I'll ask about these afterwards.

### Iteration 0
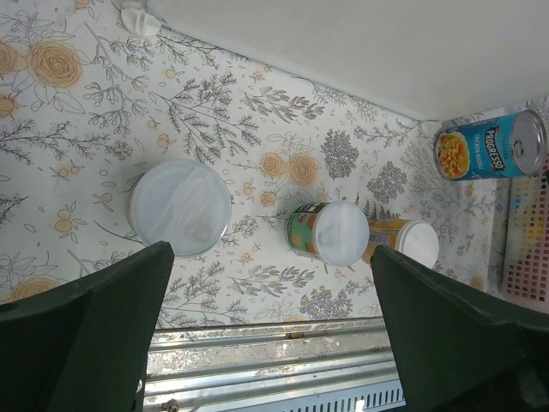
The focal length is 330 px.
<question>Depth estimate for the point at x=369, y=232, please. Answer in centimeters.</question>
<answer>About 42.4 centimetres.</answer>
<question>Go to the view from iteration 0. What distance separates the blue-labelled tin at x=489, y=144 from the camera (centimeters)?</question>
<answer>About 42.8 centimetres.</answer>
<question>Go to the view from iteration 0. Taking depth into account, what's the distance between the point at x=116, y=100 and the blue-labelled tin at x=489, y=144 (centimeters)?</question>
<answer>About 44.2 centimetres.</answer>

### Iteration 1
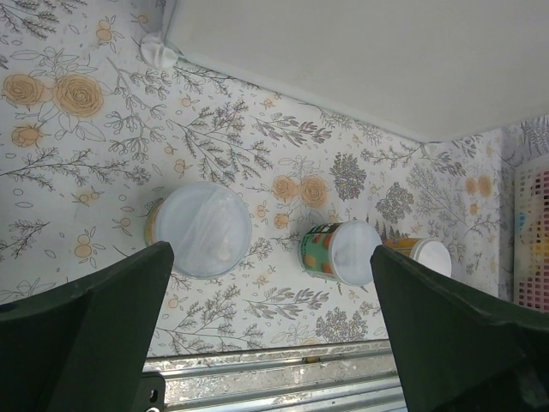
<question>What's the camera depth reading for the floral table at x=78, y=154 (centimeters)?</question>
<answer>About 29.2 centimetres.</answer>

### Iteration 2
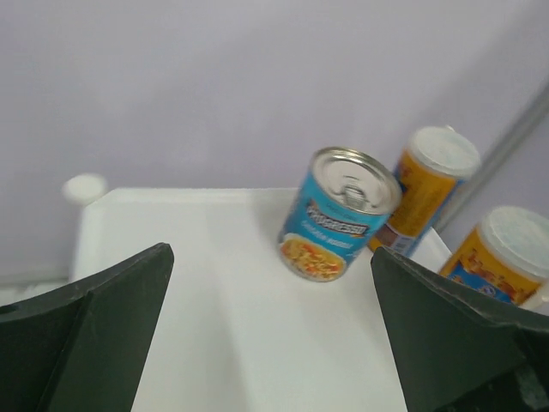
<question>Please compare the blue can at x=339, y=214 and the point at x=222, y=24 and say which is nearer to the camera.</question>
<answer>The blue can at x=339, y=214.</answer>

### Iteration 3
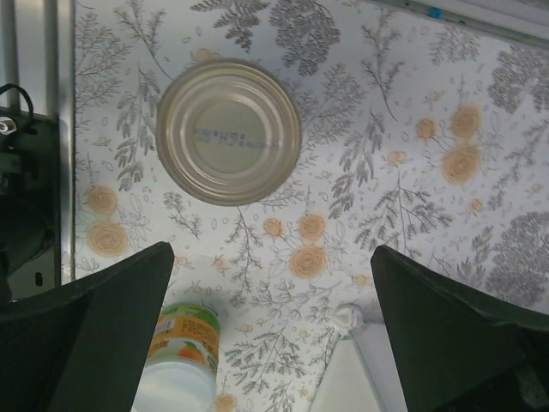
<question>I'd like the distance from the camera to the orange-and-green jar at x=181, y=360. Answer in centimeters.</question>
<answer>About 28.4 centimetres.</answer>
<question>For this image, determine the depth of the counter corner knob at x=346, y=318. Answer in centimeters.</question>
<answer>About 37.1 centimetres.</answer>
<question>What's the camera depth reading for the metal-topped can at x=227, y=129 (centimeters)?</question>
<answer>About 18.9 centimetres.</answer>
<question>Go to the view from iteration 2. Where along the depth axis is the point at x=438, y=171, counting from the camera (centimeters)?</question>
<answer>About 28.8 centimetres.</answer>
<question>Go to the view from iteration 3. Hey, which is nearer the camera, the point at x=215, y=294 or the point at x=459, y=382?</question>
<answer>The point at x=459, y=382.</answer>

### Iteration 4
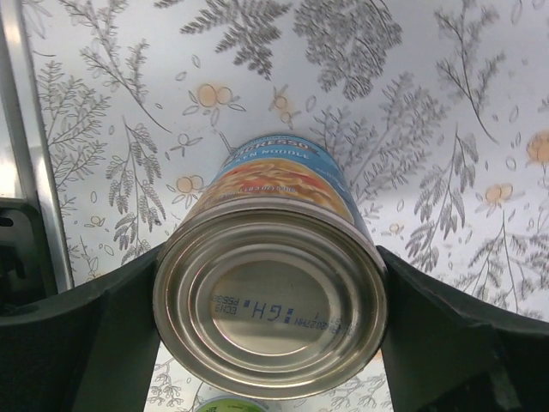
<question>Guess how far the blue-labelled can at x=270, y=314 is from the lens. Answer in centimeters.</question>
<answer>About 11.3 centimetres.</answer>
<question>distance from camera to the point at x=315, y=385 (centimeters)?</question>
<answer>About 12.0 centimetres.</answer>

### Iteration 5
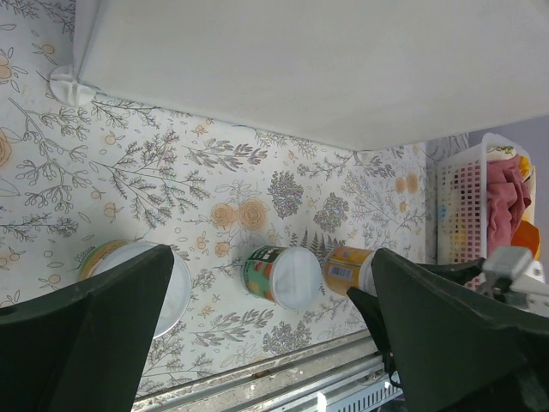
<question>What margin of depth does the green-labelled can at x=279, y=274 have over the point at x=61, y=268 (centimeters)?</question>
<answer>About 5.8 centimetres.</answer>
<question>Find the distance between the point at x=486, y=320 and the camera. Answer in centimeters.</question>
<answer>About 7.1 centimetres.</answer>
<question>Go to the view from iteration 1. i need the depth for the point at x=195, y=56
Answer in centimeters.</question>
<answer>About 32.8 centimetres.</answer>
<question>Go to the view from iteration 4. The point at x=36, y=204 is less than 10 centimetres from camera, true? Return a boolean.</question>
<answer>False</answer>
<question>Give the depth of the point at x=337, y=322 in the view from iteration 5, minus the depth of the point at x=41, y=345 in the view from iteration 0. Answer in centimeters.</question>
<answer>42.6 centimetres.</answer>
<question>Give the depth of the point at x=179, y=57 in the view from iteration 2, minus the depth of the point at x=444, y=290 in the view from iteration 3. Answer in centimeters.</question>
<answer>31.0 centimetres.</answer>
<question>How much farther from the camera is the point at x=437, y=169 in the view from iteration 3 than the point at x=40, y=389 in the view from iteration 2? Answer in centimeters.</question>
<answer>25.8 centimetres.</answer>
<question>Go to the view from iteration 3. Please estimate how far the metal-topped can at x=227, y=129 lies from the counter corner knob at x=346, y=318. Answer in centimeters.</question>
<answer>About 26.8 centimetres.</answer>
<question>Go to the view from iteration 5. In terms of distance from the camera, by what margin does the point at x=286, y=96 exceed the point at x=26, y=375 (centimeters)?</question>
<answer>About 24.9 centimetres.</answer>
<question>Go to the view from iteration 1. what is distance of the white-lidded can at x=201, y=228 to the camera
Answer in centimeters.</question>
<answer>About 25.2 centimetres.</answer>
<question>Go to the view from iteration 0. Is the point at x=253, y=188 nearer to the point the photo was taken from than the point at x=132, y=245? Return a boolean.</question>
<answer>False</answer>
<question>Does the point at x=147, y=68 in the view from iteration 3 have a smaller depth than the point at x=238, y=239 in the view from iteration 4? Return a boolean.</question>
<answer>False</answer>
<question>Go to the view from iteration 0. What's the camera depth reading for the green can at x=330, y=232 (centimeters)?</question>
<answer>About 33.4 centimetres.</answer>
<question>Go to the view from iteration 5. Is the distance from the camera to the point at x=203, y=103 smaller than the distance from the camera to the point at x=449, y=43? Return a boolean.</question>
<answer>False</answer>
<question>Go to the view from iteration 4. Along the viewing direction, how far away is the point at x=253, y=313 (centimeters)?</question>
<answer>About 11.3 centimetres.</answer>
